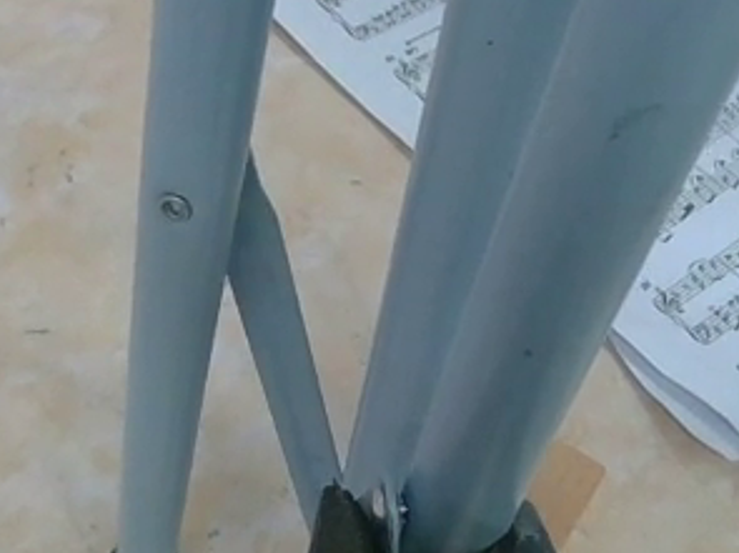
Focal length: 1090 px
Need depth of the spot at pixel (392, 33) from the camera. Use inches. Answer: 16.1 in
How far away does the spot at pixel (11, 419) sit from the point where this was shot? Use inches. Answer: 12.1 in
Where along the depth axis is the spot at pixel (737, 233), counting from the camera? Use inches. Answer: 14.2 in
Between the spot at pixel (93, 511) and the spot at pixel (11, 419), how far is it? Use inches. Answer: 1.5 in
